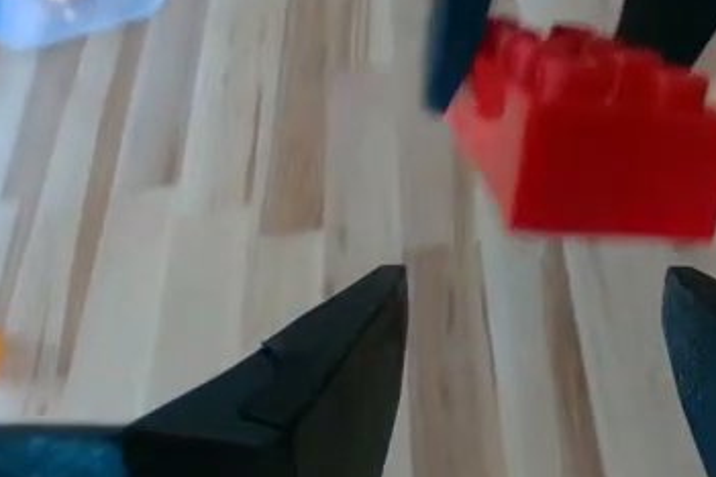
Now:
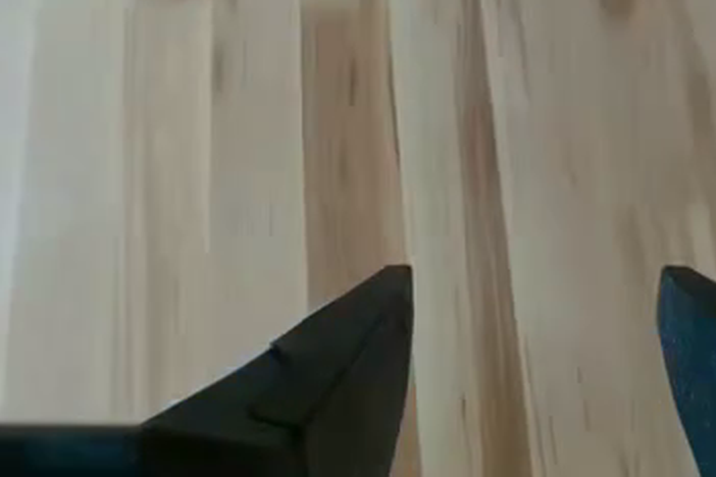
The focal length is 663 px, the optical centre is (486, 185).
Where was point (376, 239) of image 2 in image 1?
[477, 460]
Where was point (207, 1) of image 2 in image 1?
[319, 238]
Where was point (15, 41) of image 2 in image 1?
[148, 276]
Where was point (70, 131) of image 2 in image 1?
[192, 358]
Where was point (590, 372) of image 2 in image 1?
out of view
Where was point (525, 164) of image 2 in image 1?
[613, 387]
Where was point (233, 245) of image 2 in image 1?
hidden
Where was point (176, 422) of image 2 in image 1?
on the gripper
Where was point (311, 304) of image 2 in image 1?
out of view
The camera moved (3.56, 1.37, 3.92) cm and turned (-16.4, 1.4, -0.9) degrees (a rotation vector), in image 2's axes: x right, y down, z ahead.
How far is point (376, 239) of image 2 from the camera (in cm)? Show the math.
Same point in image 1: (477, 460)
Lens distortion: small
Corrected for the turn = (477, 460) rotated by (16.4, -1.4, 0.9) degrees = (459, 256)
Disparity in x = 459 − 376 = 83 px
Pixels from centre = 459 − 486 = -27 px
Depth = (focal length × move right − pixels from centre × move ahead) / disparity = (663 × 3.56 − (-27) × 3.92) / 83 = (2360.28 − (-105.84)) / 83 = 2466.12 / 83 = 29.7 cm
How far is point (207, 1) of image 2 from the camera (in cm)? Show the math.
Same point in image 1: (319, 238)
Lens distortion: small
Corrected for the turn = (319, 238) rotated by (16.4, -1.4, 0.9) degrees = (299, 43)
Disparity in x = 299 − 207 = 92 px
Pixels from centre = 299 − 486 = -187 px
Depth = (focal length × move right − pixels from centre × move ahead) / disparity = (663 × 3.56 − (-187) × 3.92) / 92 = (2360.28 − (-733.04)) / 92 = 3093.32 / 92 = 33.6 cm
